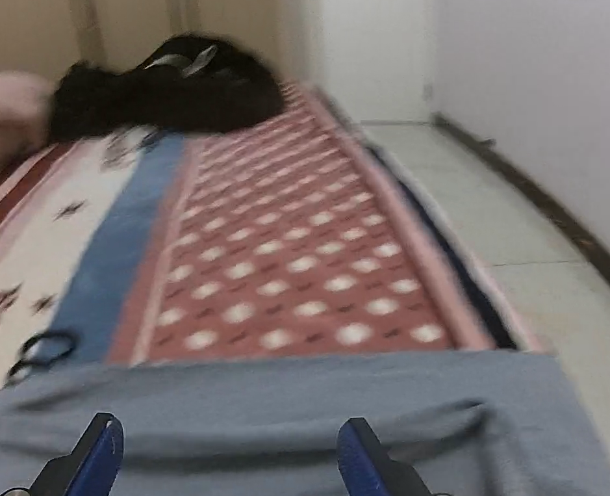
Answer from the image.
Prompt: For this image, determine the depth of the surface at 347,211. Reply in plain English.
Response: The distance between the lens and the surface at 347,211 is 47.2 centimeters.

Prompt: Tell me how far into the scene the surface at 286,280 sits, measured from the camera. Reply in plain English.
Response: The depth of the surface at 286,280 is 35.9 centimeters.

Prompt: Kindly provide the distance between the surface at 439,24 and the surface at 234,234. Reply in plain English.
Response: The distance of the surface at 439,24 from the surface at 234,234 is about 253.4 centimeters.

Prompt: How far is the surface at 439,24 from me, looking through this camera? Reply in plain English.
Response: Looking through the camera, the surface at 439,24 is about 223.5 centimeters away.

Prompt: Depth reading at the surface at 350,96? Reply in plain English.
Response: The scene depth at the surface at 350,96 is 248.1 centimeters.

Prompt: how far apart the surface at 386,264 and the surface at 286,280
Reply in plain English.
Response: The Euclidean distance from the surface at 386,264 to the surface at 286,280 measures 9.9 centimeters.

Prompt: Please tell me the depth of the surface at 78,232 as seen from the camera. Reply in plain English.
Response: Relative to the camera, the surface at 78,232 sits at a depth of 46.2 centimeters.

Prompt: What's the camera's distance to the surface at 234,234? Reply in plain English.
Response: The depth of the surface at 234,234 is 43.1 centimeters.

